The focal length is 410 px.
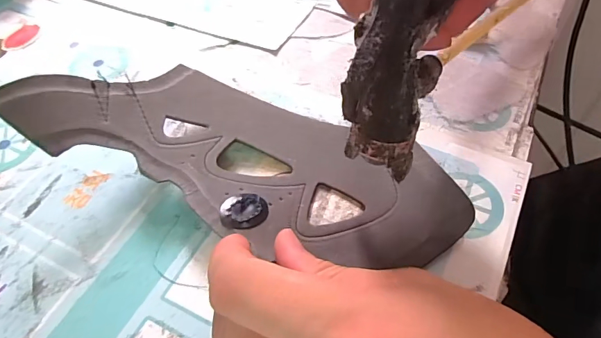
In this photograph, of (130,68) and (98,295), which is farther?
(130,68)

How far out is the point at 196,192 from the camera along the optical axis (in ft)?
0.697

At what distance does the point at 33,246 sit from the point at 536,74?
0.318 metres

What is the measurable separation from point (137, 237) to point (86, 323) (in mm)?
45

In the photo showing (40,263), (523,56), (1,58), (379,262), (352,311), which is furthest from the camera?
(1,58)

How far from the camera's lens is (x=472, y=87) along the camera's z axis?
0.258 metres

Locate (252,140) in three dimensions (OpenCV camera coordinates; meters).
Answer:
(-0.027, -0.016, 0.241)

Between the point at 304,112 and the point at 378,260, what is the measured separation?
0.111 metres

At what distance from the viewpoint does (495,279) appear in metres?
0.191

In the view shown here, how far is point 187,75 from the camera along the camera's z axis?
0.826 ft

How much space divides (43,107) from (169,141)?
0.057 metres

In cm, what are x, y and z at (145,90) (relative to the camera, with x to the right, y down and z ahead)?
(-8.5, -4.3, 23.6)

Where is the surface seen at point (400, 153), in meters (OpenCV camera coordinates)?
(0.045, -0.007, 0.179)

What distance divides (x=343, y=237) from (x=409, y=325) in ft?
0.299

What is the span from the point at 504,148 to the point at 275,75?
0.509 feet

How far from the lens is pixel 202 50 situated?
0.303 meters

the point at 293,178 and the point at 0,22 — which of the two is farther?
the point at 0,22

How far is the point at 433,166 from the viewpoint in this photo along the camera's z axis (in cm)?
22.2

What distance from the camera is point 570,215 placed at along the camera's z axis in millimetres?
386

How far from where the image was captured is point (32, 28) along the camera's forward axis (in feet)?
1.098

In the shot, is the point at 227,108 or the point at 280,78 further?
the point at 280,78

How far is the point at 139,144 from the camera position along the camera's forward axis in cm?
22.2

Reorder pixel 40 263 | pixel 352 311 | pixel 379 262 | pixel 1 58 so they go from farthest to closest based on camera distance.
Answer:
pixel 1 58, pixel 40 263, pixel 379 262, pixel 352 311
